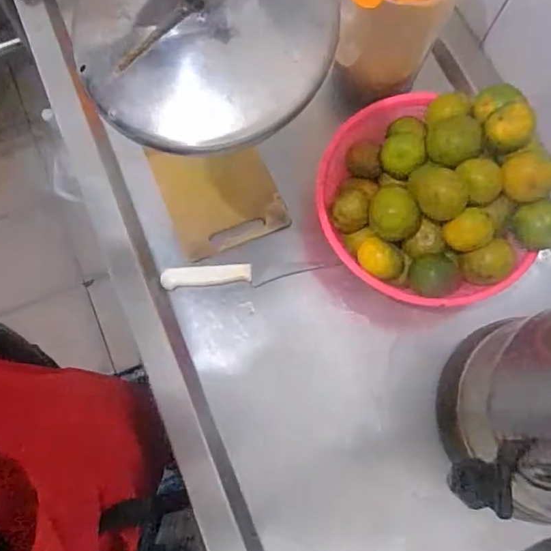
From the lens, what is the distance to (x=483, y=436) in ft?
1.63

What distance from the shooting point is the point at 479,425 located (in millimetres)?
509

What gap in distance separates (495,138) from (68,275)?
137.0 centimetres

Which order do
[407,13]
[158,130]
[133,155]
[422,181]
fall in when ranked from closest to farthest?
[158,130] → [422,181] → [407,13] → [133,155]

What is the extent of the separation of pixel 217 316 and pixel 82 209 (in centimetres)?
112.0

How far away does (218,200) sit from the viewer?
69.0 cm

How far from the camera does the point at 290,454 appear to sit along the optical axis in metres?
0.64

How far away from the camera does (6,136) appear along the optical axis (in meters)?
1.59

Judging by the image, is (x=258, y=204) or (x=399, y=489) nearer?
(x=399, y=489)

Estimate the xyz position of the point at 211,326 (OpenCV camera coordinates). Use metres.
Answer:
(-0.082, 0.066, 0.649)

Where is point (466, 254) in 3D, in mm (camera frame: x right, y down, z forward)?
(218, -25, 595)

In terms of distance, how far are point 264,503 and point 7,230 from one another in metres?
1.32

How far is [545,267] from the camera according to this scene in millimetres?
675

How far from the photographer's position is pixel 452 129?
590 mm

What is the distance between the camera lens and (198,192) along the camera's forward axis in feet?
2.29

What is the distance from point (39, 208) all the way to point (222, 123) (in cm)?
139.8

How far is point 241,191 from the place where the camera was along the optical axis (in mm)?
683

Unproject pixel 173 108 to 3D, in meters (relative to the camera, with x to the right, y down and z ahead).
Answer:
(-0.078, -0.127, 0.382)

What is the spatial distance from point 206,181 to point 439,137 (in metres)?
0.30

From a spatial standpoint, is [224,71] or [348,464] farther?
[348,464]

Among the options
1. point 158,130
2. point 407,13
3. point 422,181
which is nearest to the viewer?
point 158,130

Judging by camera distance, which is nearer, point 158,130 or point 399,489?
point 158,130

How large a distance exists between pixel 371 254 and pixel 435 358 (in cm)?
16.1
